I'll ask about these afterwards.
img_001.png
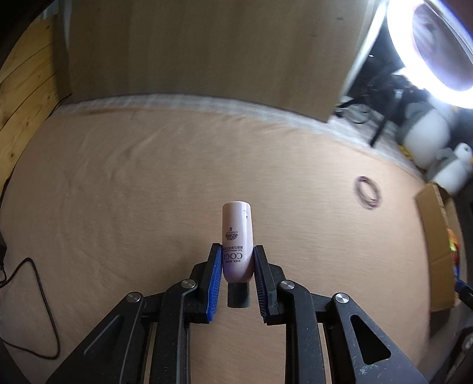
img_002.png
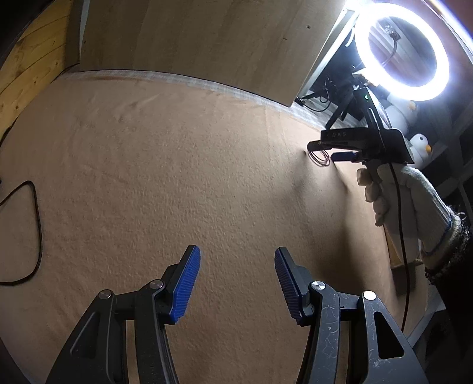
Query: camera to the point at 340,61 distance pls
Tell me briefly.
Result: Its depth is about 0.34 metres.
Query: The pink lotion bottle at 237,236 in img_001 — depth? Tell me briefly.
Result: The pink lotion bottle at 237,236 in img_001 sits about 0.11 metres away.
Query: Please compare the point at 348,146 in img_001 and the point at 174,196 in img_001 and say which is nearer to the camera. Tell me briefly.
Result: The point at 174,196 in img_001 is closest.
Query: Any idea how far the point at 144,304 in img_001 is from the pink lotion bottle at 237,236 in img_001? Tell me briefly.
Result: Just about 0.07 metres.
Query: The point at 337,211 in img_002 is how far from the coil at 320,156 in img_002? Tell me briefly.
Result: Close to 0.12 metres.
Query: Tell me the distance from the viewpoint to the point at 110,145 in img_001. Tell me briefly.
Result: Estimated at 0.19 metres.
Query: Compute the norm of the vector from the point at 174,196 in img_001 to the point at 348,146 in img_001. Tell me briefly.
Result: 0.29 metres or so.
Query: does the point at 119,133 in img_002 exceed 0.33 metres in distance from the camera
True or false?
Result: False.
